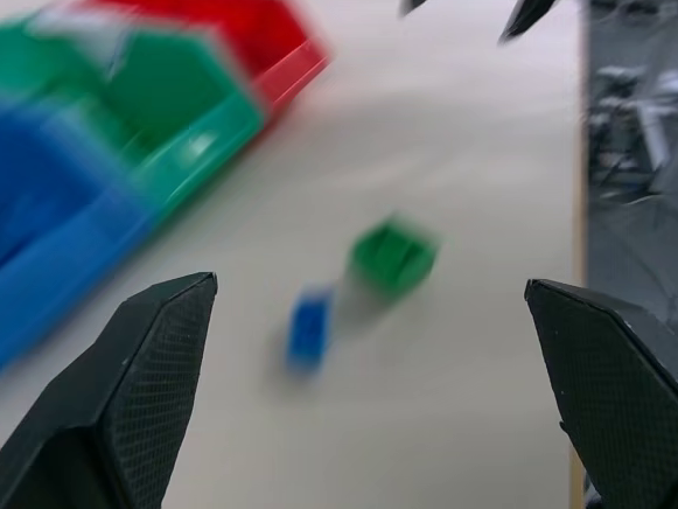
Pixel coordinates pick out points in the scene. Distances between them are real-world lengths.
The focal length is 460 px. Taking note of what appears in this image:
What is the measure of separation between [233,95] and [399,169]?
10.8cm

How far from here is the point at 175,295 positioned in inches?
3.12

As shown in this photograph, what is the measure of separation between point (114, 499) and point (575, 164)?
0.310 meters

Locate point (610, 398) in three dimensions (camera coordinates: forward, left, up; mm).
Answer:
(71, -42, -22)

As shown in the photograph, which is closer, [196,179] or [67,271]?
[67,271]

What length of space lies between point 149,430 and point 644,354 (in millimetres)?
72

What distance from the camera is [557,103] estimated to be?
0.358 meters

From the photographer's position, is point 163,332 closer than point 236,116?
Yes

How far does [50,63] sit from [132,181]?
16.5 centimetres

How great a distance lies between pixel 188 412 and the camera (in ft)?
0.271

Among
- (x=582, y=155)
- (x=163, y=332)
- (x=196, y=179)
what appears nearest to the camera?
(x=163, y=332)

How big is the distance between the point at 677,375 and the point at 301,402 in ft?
0.420

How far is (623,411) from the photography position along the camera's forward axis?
68mm

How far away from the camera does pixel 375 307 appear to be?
0.201m

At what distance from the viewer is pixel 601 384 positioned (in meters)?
0.074

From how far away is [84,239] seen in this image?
17.8cm

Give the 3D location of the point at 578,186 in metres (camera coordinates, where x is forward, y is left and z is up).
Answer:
(0.276, -0.143, 0.041)

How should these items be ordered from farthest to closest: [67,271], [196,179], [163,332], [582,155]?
[582,155]
[196,179]
[67,271]
[163,332]

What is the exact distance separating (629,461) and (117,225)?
0.185m

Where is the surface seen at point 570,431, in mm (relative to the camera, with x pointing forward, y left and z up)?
(82, -42, -32)

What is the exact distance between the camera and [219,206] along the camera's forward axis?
25.7 cm

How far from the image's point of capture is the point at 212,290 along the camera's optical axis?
0.100 m

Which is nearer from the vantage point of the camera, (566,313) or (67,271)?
(566,313)
